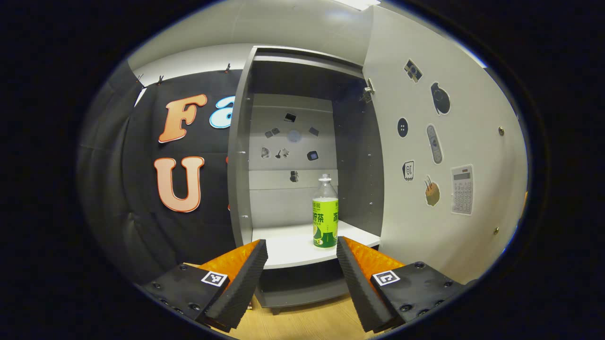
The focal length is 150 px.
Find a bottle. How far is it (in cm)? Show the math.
Position in the image: (324, 197)
Opposite edges: (313, 210), (338, 210)
Size in pixels = 338 - 313 = 25 px
True size ~ 5.9 cm
Depth = focal length * true size / size in pixels = 150 * 5.9 / 25 = 35.4 cm
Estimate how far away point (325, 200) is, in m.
0.333
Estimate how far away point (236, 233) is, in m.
0.233
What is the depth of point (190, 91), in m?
0.579
